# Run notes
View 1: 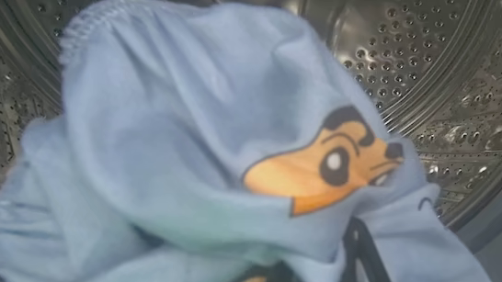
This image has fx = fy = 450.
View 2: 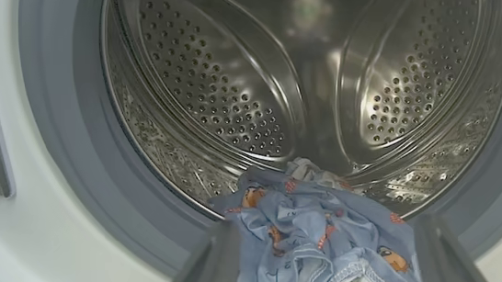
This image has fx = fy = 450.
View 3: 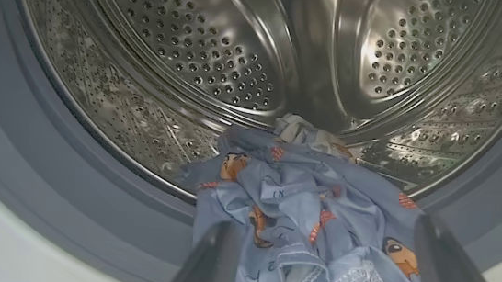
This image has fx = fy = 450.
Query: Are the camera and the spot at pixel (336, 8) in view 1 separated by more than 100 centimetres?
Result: no
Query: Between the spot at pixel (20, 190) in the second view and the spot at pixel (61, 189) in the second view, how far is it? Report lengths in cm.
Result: 2.5 centimetres
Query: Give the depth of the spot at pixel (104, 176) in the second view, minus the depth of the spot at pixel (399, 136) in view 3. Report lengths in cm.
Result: -25.0 centimetres
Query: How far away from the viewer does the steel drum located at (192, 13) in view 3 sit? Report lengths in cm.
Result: 56.3 centimetres
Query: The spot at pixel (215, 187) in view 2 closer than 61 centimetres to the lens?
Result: yes
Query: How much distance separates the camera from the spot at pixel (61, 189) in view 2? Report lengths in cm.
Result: 30.9 centimetres
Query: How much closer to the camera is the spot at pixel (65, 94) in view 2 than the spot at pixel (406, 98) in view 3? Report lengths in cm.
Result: 29.7 centimetres
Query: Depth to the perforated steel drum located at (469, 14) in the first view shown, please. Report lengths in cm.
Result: 46.3 centimetres
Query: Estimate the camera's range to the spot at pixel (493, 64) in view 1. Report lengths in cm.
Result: 43.1 centimetres
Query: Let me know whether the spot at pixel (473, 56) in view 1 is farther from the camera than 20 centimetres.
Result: yes
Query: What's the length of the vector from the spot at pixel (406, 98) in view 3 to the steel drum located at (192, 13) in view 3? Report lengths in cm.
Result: 28.6 centimetres
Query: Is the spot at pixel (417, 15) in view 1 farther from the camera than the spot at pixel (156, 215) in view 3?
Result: yes
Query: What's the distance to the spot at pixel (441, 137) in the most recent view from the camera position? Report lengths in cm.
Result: 50.4 centimetres
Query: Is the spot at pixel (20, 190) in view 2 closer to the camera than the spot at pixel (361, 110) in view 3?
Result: yes
